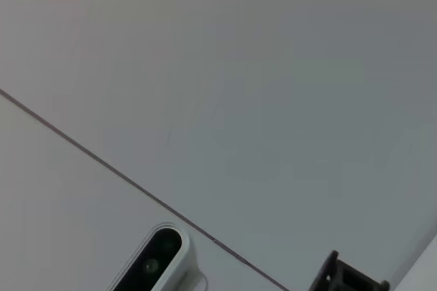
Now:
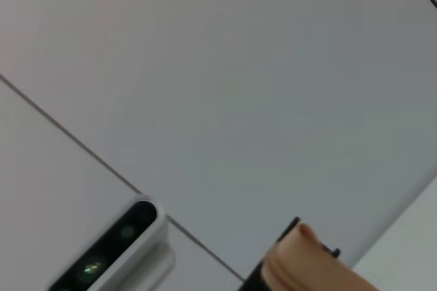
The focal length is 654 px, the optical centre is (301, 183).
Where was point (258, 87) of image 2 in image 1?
[289, 98]
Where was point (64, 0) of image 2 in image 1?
[86, 33]
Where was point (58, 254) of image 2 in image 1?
[106, 289]
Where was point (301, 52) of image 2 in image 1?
[330, 57]
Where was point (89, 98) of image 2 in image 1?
[121, 129]
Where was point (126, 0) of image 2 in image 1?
[147, 26]
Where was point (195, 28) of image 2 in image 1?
[219, 46]
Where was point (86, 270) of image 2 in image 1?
out of view
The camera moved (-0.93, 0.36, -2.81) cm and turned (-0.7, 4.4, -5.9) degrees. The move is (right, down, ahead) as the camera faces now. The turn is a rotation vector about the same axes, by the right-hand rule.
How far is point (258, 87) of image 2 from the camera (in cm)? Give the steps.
In image 1: (289, 98)
Lens distortion: small
Corrected for the turn = (289, 98) rotated by (0.7, -4.4, 5.9) degrees = (248, 86)
Disparity in x = 248 - 258 = -10 px
Pixels from centre = 248 - 301 = -53 px
Depth = (focal length * move right - pixels from centre * move ahead) / disparity = (654 * (-0.93) - (-53) * (-2.81)) / (-10) = (-608.22 - 148.93) / (-10) = -757.15 / (-10) = 75.7 cm
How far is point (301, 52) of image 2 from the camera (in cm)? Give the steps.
In image 1: (330, 57)
Lens distortion: small
Corrected for the turn = (330, 57) rotated by (0.7, -4.4, 5.9) degrees = (293, 50)
Disparity in x = 293 - 301 = -8 px, too small to triangulate
Estimated depth ≈ 75.5 cm
